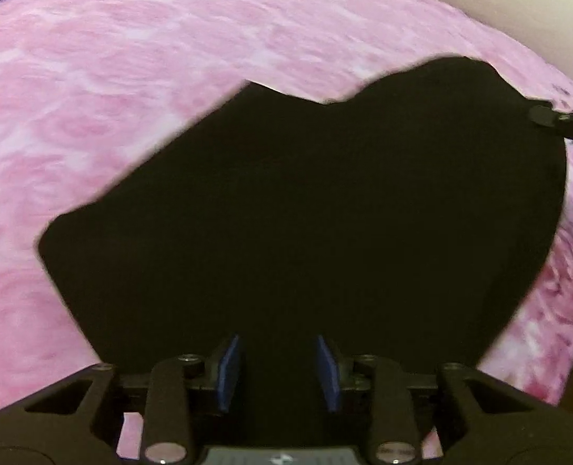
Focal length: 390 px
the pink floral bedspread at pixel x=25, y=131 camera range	11in
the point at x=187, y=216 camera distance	9in
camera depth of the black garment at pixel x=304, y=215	10in
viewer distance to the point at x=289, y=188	10in
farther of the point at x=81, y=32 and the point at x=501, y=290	the point at x=81, y=32
